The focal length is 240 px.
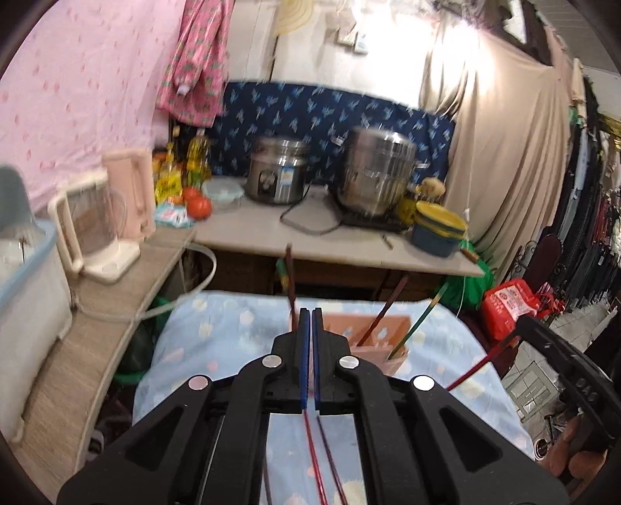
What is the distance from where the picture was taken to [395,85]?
0.999 m

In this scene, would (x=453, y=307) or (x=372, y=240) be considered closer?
(x=372, y=240)

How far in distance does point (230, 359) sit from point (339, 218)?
691 millimetres

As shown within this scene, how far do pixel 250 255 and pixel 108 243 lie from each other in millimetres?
482

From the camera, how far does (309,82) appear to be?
0.985 meters

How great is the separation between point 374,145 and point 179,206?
69.6 centimetres

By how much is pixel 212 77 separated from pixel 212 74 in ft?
0.049

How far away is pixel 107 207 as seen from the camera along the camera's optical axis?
378mm

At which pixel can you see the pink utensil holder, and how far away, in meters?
[378,336], 0.364 meters

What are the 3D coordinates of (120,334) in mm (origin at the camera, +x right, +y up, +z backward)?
(-329, -141, -295)

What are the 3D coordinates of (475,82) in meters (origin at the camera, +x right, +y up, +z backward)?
(0.790, 0.814, -0.721)

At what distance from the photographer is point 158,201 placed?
0.709 metres

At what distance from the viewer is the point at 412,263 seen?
29.28 inches

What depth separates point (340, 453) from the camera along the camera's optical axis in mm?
263

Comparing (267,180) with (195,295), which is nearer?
(195,295)

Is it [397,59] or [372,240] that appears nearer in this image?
[372,240]

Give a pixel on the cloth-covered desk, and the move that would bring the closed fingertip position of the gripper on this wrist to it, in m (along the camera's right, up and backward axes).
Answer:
[232,330], offset (-0.150, -0.116, -0.294)

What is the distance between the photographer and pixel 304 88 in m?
0.911

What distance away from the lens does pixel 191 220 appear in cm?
70.9
